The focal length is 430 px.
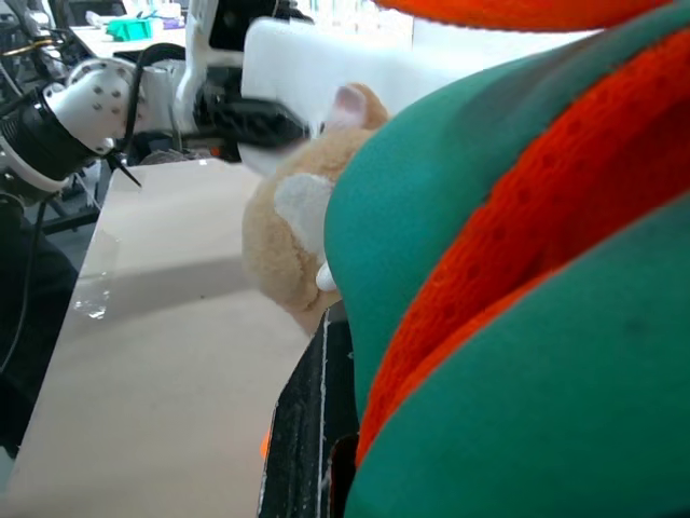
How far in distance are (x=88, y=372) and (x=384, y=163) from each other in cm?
33.9

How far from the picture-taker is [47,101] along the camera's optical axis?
12.14 inches

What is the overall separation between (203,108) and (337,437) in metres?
0.27

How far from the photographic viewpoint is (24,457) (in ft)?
0.88

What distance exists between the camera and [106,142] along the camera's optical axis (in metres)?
0.33

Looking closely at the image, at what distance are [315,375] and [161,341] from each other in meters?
0.32

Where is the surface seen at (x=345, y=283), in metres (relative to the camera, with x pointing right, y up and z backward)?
(0.001, -0.004, -0.069)

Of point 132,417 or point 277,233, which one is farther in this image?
point 132,417

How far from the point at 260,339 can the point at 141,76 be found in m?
0.22

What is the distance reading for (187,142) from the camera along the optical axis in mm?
298

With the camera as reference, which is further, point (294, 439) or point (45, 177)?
point (45, 177)

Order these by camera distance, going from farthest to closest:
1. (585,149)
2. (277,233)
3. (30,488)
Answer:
(30,488) > (277,233) > (585,149)

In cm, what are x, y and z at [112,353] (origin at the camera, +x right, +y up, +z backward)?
(-18.2, -7.6, -33.8)

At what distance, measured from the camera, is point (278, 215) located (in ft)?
0.42

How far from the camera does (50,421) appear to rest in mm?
290

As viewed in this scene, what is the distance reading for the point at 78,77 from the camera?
311mm

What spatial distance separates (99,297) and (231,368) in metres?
0.17

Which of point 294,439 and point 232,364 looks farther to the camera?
point 232,364

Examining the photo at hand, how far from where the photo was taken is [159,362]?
0.33 metres

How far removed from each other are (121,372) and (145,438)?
0.07 meters

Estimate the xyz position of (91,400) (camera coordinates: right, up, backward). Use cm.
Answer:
(-17.8, -10.2, -30.2)

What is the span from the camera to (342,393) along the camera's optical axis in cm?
6.5

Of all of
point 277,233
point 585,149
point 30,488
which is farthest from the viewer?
point 30,488
